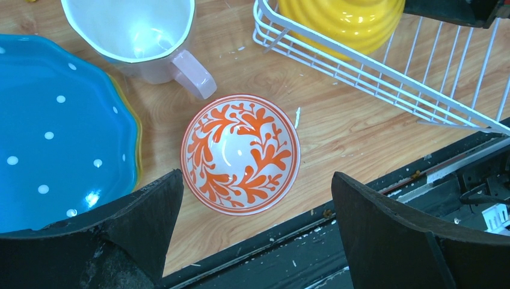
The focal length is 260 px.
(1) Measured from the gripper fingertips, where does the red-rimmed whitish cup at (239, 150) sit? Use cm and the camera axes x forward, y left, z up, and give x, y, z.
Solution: (13.8, 2.1, 1.4)
